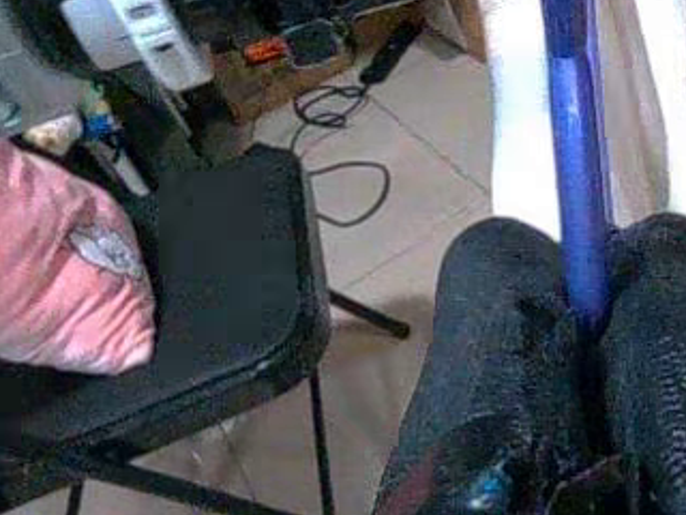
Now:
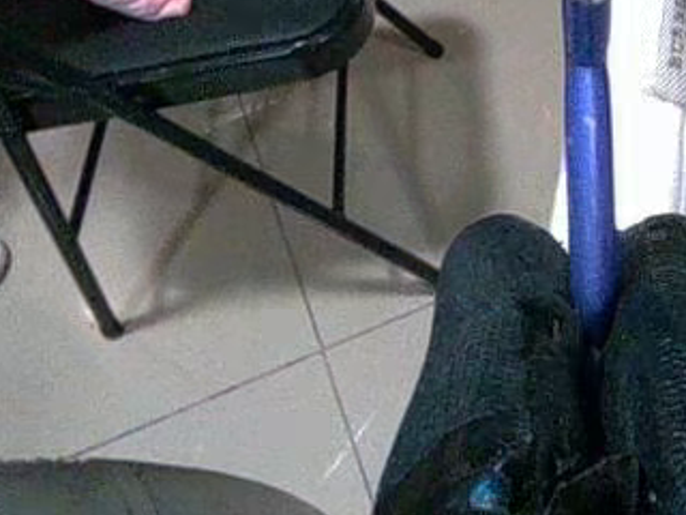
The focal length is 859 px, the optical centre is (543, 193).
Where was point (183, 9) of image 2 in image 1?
[145, 356]
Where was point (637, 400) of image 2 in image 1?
on the gripper
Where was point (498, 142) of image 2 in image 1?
hidden
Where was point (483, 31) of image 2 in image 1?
hidden
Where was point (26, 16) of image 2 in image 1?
out of view
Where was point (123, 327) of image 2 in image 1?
out of view
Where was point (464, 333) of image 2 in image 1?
on the gripper
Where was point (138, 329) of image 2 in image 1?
out of view
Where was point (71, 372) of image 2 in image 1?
out of view
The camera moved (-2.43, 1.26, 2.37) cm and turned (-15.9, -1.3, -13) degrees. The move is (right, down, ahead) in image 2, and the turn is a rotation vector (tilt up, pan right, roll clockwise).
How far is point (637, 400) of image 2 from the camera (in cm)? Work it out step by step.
Match in image 1: it moves with the camera, so can't triangulate
Depth ~ 6.6 cm
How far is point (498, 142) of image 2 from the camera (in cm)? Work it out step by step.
Match in image 1: hidden, so can't triangulate
Depth ~ 115.4 cm
